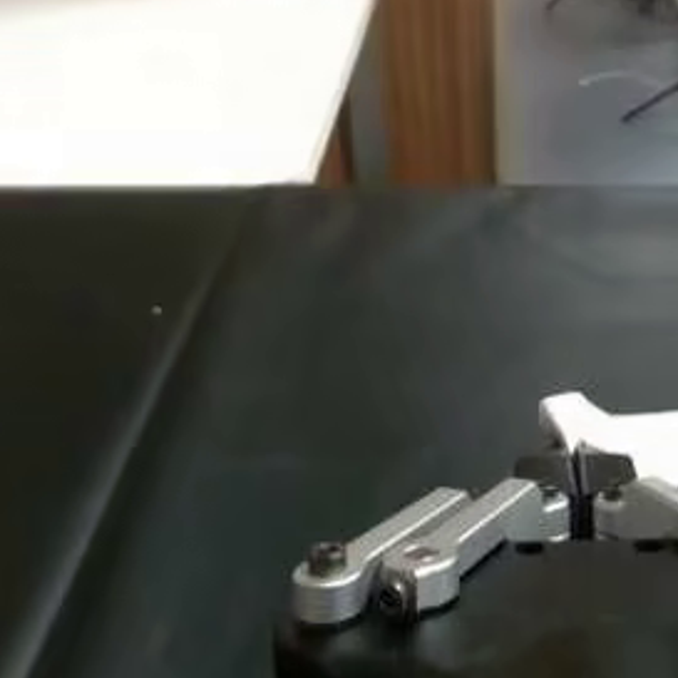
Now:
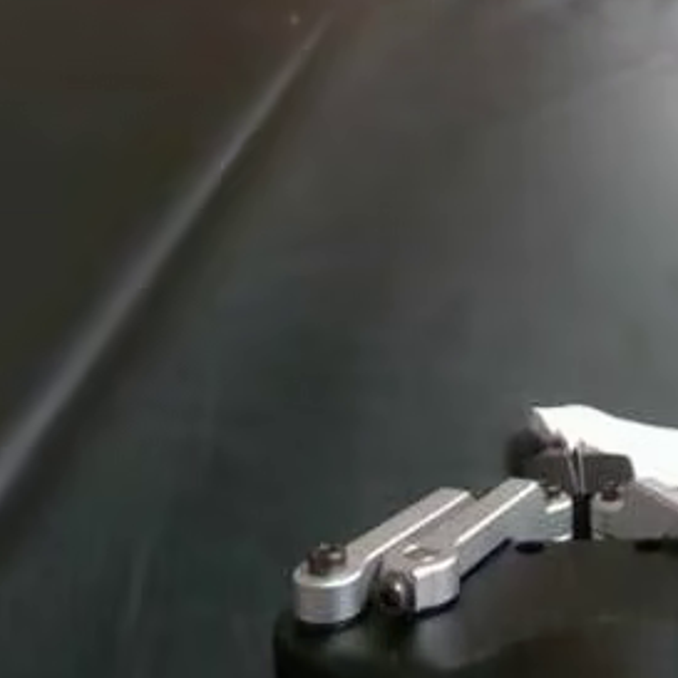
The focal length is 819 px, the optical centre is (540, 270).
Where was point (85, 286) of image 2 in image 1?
out of view
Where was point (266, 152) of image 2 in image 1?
[107, 575]
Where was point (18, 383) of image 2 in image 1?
out of view
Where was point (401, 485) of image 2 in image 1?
out of view
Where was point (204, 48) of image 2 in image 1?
[36, 391]
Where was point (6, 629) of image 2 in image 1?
out of view
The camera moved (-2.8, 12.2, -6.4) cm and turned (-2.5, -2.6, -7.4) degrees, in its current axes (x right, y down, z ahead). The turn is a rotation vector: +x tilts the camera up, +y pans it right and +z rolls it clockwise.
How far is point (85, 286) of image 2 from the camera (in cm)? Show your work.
Same point in image 1: out of view, so can't triangulate
Depth ~ 27.5 cm
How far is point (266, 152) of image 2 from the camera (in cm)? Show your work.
Same point in image 1: (107, 575)
Lens distortion: small
Without the rotation = (107, 575) rotated by (2.5, 2.6, 7.4) degrees = (127, 475)
Shift in y = 475 - 152 = 323 px
Pixels from centre = 475 - 270 = 205 px
Depth = (focal length * move down - pixels from centre * move ahead) / shift = (819 * 12.2 - 205 * (-6.4)) / 323 = (9991.8 - (-1312)) / 323 = 11303.8 / 323 = 35.0 cm
